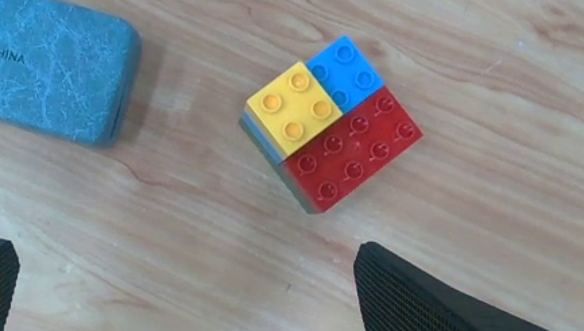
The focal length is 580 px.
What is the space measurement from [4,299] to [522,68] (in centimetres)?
30.7

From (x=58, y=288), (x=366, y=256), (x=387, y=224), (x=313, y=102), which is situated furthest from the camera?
(x=387, y=224)

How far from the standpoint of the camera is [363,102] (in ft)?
0.96

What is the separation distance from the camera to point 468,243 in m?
0.34

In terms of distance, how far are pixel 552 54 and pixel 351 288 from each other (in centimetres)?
17.6

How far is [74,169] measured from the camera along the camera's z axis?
12.00 inches

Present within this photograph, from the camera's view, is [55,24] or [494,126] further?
[494,126]

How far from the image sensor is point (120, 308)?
0.989ft

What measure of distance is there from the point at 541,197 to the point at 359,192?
4.02 inches

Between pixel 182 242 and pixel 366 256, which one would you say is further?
pixel 182 242

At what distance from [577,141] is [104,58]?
0.868 feet

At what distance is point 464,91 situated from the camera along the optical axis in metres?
0.34

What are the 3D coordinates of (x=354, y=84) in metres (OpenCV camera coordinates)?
(0.029, -0.039, 0.293)

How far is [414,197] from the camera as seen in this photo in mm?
333

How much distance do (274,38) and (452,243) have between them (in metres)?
0.15

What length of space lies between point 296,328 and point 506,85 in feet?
0.59

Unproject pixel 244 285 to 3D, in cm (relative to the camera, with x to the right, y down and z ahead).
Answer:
(-2.6, 6.5, 31.3)

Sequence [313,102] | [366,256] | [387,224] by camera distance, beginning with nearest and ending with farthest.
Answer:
[366,256]
[313,102]
[387,224]

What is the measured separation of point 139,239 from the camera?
12.07 inches

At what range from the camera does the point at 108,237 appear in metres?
0.30

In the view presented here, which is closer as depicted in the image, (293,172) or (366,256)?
(366,256)

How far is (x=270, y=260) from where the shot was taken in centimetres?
31.7

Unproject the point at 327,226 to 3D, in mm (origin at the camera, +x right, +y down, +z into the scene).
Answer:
(18, 33, 324)
